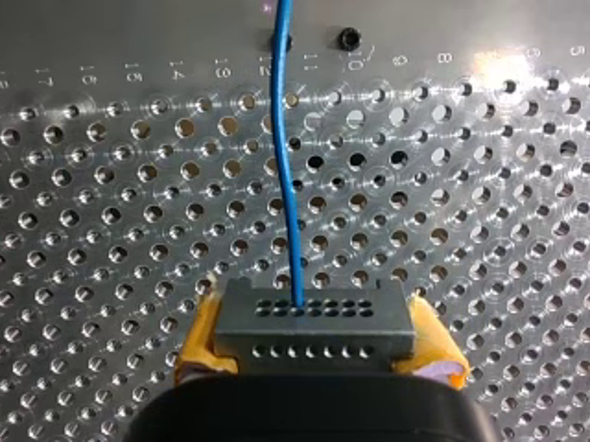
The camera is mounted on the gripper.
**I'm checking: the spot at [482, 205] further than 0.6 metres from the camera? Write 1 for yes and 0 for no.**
0

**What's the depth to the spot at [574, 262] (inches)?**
11.0 inches.

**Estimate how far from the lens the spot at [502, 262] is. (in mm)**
280 millimetres.

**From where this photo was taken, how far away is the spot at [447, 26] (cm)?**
24.8 centimetres.

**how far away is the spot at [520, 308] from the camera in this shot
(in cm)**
28.8 centimetres.

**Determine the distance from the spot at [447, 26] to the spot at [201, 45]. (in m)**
0.109 metres.

